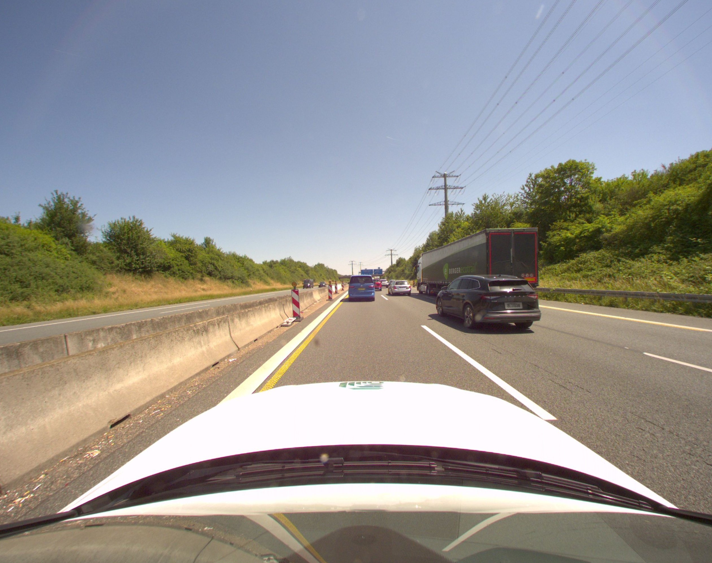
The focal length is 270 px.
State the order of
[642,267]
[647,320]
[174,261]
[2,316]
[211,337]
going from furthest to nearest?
[174,261] > [642,267] > [2,316] > [647,320] > [211,337]

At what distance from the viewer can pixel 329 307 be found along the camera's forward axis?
15.1 metres

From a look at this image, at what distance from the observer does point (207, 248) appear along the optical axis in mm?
66826

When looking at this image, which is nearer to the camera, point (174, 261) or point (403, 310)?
point (403, 310)

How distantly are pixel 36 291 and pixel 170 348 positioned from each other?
26685 mm

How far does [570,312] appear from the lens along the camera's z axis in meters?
11.5

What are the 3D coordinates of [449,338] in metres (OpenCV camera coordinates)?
(2.32, 1.40, 6.82)

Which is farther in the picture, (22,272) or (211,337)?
(22,272)

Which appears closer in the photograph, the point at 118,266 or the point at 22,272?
the point at 22,272

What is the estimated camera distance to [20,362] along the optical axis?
3801 mm

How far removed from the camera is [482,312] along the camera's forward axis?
7.49 metres

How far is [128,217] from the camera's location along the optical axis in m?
34.8

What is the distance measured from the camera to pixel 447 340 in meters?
6.62

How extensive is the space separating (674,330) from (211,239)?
3092 inches

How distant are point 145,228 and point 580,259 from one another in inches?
1941

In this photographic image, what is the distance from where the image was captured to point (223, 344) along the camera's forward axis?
18.2 ft

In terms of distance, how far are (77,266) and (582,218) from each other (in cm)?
4755

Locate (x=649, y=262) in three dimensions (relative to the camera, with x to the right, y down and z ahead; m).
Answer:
(16.78, -1.09, 15.58)

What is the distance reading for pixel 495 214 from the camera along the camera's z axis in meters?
42.7

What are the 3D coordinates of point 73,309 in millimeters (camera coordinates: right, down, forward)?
(-20372, 1995, 19985)

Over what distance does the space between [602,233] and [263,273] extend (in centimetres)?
6865

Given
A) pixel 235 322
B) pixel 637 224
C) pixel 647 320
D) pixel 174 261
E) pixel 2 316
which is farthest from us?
pixel 174 261

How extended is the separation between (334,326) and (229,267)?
51.8 meters
